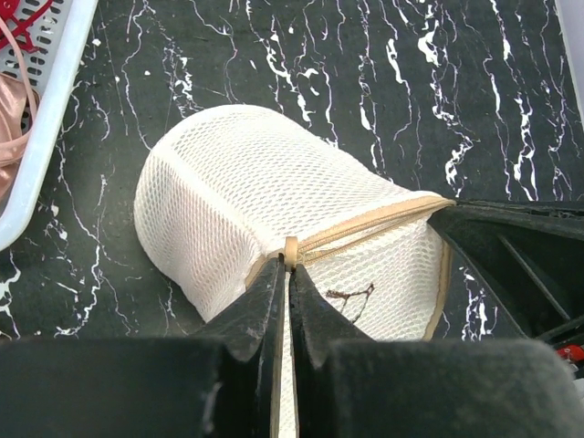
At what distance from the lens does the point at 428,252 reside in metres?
0.210

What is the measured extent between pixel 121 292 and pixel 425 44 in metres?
0.429

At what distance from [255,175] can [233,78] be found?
218 mm

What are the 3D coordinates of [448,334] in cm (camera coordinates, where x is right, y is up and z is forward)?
(18.0, -13.2, 45.0)

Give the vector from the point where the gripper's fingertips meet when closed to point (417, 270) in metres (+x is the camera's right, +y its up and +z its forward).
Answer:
(0.068, -0.007, 0.057)

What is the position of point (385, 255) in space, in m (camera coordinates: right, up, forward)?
(0.045, -0.018, 0.191)

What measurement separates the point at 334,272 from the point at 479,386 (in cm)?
14.3

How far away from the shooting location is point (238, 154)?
0.218 m

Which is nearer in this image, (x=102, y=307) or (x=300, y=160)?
(x=300, y=160)

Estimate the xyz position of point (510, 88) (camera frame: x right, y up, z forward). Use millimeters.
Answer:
(283, 170, 508)

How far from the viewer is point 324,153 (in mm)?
229

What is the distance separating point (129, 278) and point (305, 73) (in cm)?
26.7

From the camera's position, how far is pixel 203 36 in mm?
381

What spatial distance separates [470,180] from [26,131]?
1.500ft

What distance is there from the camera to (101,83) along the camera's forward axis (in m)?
0.347

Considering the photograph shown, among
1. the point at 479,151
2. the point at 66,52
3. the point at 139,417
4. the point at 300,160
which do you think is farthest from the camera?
the point at 479,151

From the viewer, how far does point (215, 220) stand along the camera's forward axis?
197 mm

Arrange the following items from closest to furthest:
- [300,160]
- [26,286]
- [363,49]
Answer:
[300,160], [26,286], [363,49]

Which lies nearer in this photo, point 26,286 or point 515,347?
point 515,347

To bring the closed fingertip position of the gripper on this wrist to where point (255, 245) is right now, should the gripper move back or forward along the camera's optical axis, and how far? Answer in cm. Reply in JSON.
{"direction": "forward", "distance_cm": 2.5}

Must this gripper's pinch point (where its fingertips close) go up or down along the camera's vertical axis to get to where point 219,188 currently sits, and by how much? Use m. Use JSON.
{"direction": "up", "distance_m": 0.036}

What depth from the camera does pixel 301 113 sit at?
409 millimetres

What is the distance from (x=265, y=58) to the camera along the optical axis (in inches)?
15.74

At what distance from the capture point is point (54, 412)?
0.030 meters

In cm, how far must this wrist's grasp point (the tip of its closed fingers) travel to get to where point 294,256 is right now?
0.7

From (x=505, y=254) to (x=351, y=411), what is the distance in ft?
0.622

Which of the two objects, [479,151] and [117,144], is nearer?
[117,144]
